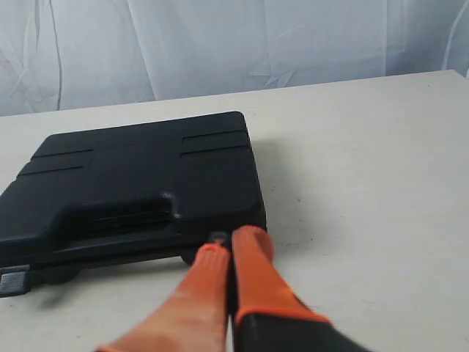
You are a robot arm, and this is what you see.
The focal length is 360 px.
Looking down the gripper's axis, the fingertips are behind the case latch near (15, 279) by 6.8 inches.
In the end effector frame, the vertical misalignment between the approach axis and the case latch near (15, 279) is 5.6 inches down.
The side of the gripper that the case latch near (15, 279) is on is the left.
